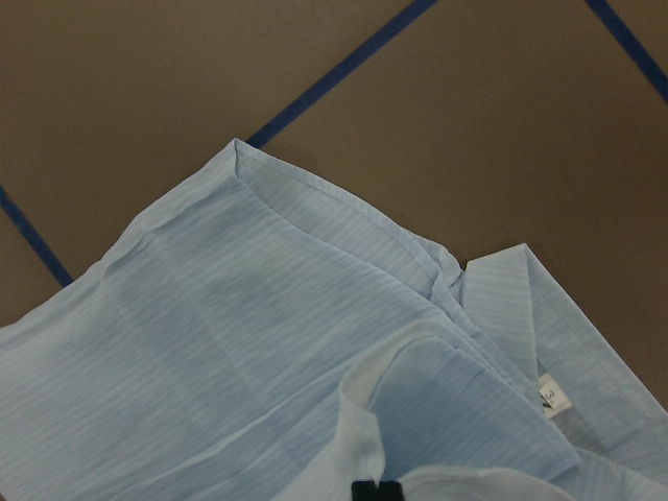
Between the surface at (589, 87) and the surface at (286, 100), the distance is 19 cm.
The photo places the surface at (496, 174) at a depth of 31 cm.
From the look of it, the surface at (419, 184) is 31 cm from the camera.
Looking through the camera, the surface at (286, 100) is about 32 cm away.
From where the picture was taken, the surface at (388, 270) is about 31 cm away.
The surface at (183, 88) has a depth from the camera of 33 cm.
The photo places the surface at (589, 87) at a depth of 30 cm.
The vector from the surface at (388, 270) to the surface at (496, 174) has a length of 9 cm.
